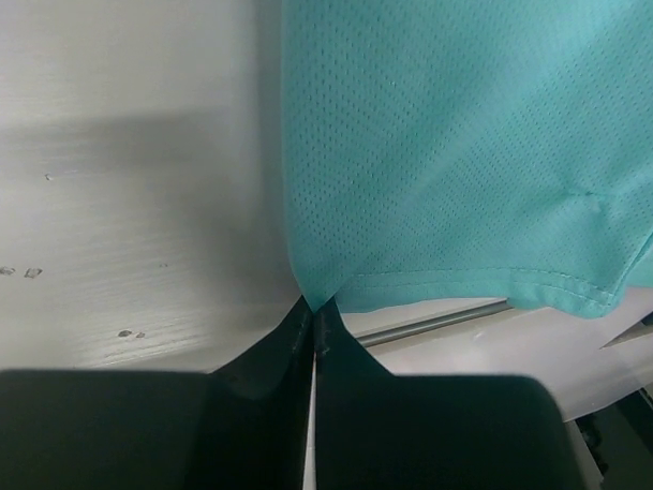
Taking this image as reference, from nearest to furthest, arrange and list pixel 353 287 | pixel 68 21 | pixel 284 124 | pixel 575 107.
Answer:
pixel 68 21 → pixel 284 124 → pixel 575 107 → pixel 353 287

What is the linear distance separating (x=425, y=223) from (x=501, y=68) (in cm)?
4.9

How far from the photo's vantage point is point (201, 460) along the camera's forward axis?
0.034m

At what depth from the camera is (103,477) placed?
0.029 metres

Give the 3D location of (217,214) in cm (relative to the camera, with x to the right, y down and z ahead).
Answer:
(-2.8, -0.8, 10.7)

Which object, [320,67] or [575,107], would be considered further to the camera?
[575,107]

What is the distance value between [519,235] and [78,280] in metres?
0.138

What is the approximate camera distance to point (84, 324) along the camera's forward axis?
0.407 ft

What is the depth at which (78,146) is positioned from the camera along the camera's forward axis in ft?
0.270

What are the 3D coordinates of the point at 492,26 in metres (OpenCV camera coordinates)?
(0.034, -0.045, 0.086)

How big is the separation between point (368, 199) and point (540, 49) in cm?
5.3

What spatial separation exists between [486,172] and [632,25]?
4.6cm

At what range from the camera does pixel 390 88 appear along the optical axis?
0.089 metres

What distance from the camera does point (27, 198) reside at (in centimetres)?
8.7

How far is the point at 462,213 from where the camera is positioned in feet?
0.434

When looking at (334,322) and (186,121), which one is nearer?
(186,121)

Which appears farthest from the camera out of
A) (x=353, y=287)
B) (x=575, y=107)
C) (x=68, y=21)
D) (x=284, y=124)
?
(x=353, y=287)

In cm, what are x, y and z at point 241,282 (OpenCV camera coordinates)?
(-2.6, 1.2, 13.3)

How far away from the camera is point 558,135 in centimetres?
11.8

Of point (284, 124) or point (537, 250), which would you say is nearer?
point (284, 124)

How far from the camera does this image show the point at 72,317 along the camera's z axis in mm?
120

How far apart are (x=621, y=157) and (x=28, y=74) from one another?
14.9cm
